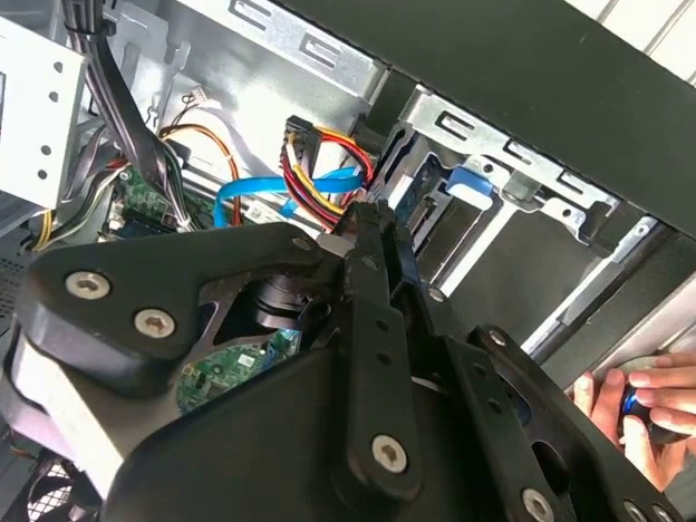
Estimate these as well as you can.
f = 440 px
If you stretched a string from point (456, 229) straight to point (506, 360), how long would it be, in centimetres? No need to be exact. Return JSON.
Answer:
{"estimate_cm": 8}
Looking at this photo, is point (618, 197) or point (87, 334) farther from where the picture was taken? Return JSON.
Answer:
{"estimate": "point (618, 197)"}
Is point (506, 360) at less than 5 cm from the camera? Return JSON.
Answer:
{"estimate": false}
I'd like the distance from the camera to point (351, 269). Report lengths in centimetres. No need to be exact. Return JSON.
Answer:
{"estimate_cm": 11}
